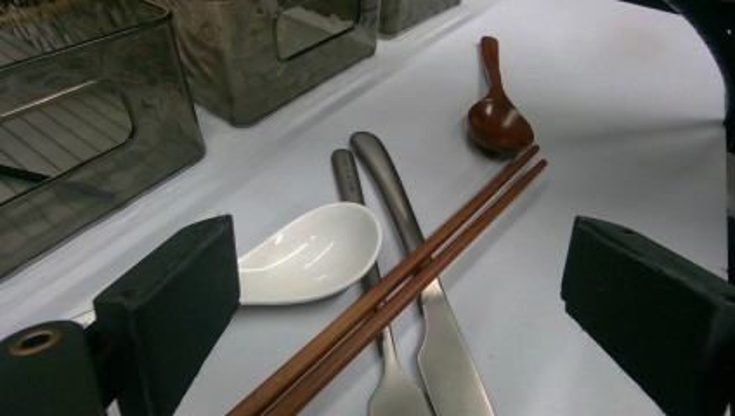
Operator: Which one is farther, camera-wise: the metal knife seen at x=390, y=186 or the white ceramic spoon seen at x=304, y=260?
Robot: Probably the metal knife.
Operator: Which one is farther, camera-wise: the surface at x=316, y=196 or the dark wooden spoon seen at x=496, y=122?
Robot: Probably the dark wooden spoon seen at x=496, y=122.
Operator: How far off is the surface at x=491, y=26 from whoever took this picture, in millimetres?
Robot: Estimated at 375 mm.
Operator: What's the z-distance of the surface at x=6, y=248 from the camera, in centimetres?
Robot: 14.8 cm.
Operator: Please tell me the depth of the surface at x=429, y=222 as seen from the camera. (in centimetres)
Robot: Roughly 19.4 cm from the viewpoint.
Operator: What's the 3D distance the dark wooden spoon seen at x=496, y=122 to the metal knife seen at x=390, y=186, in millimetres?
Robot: About 86 mm apart.
